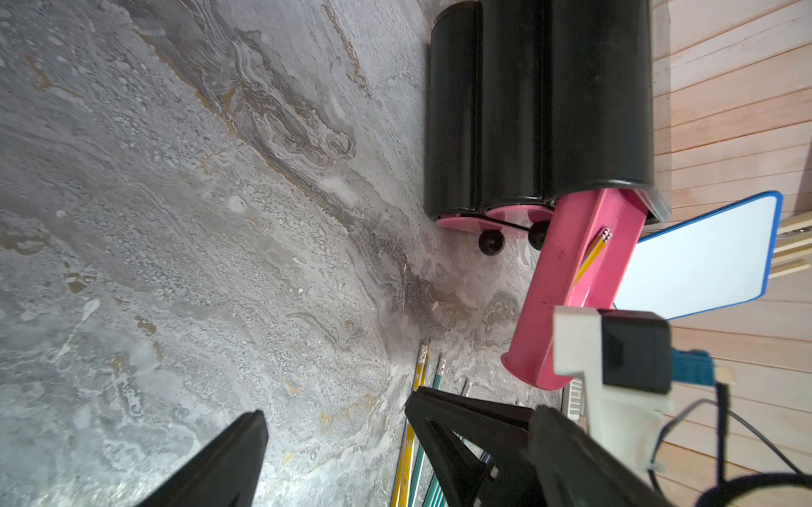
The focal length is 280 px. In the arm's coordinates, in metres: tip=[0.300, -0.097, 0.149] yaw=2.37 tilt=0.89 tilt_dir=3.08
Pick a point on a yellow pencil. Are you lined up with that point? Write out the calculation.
Yellow pencil: at (418, 372)
Going straight down, the gripper lands at: (261, 348)
Gap right in the picture: about 0.151 m
Gap up in the picture: about -0.046 m
Picture right, in the arm's axes = (cos(yaw), sin(yaw)) = (cos(2.37), sin(2.37)) = (-0.717, 0.697)
Picture up, in the arm's axes = (-sin(yaw), cos(yaw)) = (-0.697, -0.717)
Move = gap right * picture right + gap up * picture up = 0.151 * (-0.717, 0.697) + (-0.046) * (-0.697, -0.717) = (-0.076, 0.138) m
Goal = tip + move = (0.300, -0.097) + (-0.076, 0.138) = (0.224, 0.041) m
Length of the move = sqrt((-0.076)^2 + 0.138^2) = 0.158 m
Lined up (within 0.02 m)? 0.158 >= 0.02, so no
